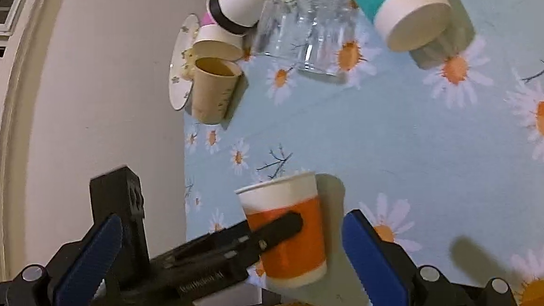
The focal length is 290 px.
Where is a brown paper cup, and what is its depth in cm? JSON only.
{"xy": [215, 78], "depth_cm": 38.8}
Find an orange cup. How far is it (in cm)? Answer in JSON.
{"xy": [297, 262], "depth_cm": 20.8}
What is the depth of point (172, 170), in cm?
88.6
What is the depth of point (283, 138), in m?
0.321
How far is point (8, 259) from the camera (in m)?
0.594
